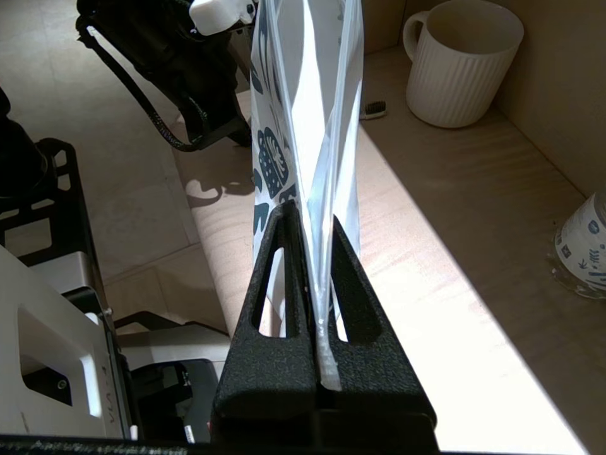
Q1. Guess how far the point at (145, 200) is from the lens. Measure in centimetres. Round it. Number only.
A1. 133

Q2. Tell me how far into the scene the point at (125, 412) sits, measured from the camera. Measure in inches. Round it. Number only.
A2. 17

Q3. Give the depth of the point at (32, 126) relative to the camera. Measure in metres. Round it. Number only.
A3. 1.57

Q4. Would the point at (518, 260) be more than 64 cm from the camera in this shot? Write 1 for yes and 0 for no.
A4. 0

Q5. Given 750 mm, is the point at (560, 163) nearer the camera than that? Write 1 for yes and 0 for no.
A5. 1

